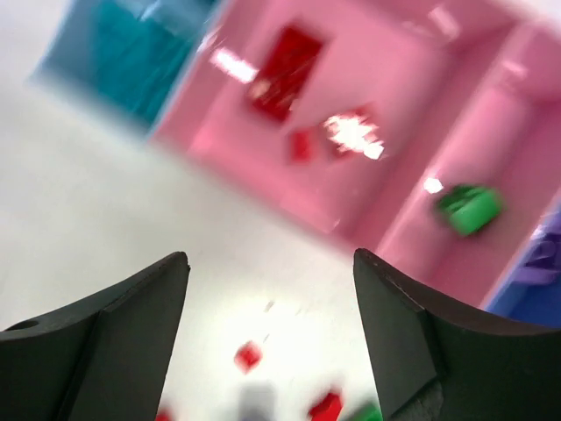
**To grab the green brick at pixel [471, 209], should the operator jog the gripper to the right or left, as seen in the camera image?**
Right.

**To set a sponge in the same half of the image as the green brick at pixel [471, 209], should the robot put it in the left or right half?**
Right.

